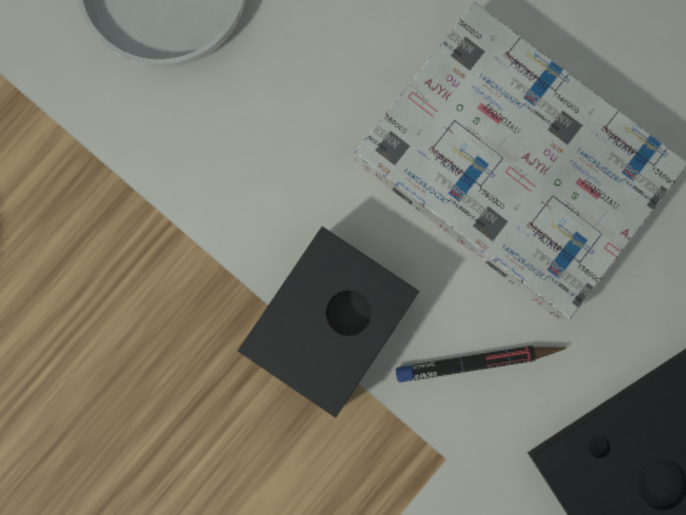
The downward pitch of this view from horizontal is 85 deg.
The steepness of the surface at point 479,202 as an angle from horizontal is 0 deg.
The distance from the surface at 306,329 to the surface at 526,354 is 4.3 inches.
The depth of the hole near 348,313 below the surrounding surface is 0.6 inches.
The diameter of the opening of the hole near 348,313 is 0.8 inches.
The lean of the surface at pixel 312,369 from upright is 90 deg.
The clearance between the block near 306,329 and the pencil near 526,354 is 0.5 inches.
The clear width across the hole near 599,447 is 0.4 inches.
